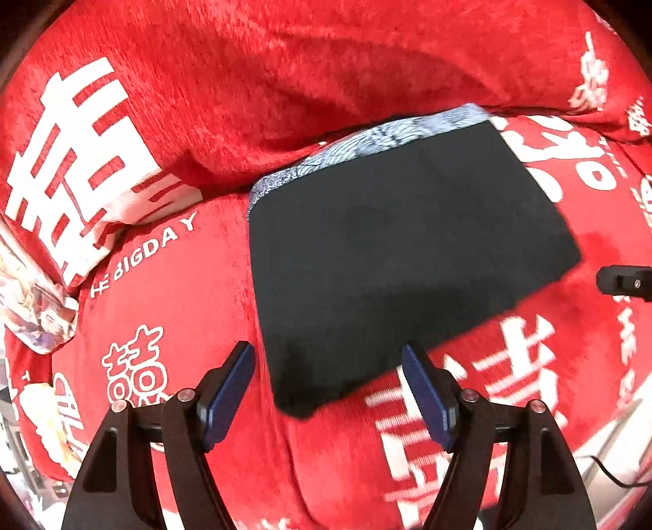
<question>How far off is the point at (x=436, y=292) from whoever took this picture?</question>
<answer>approximately 6.2 in</answer>
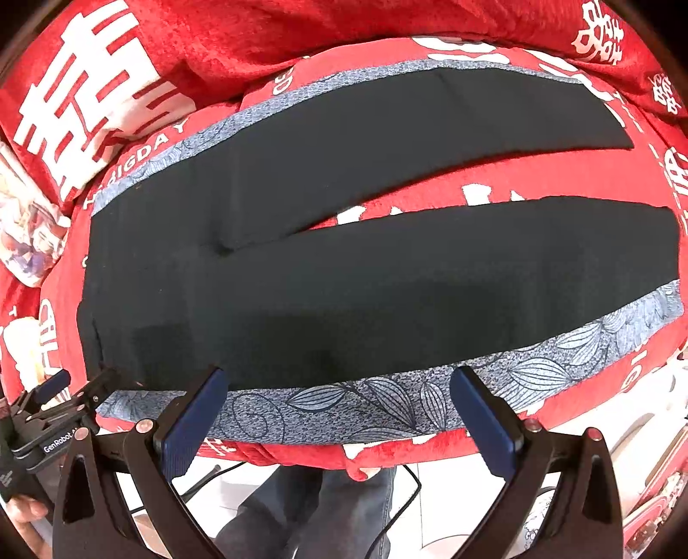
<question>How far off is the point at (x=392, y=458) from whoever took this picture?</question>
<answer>approximately 7.9 in</answer>
